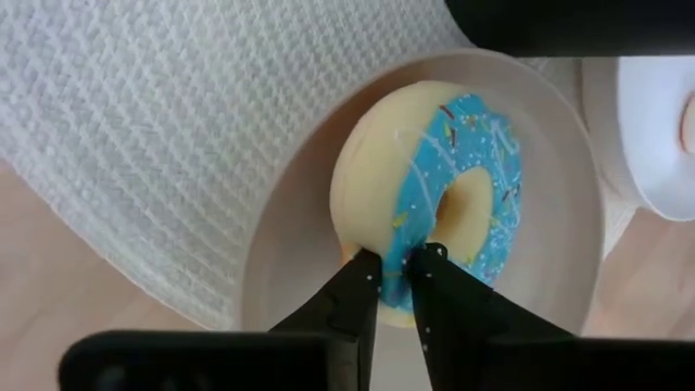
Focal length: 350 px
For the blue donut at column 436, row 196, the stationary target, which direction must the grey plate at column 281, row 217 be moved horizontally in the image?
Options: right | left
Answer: right
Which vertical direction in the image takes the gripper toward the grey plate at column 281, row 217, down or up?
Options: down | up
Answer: up
